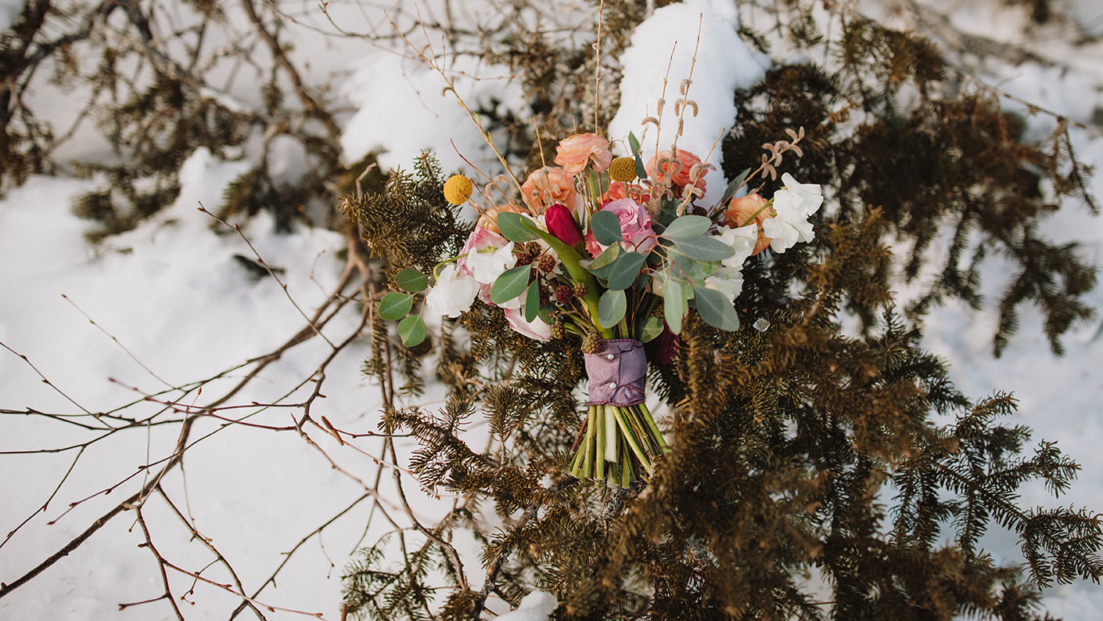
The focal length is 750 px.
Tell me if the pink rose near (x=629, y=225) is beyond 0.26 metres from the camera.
Yes.
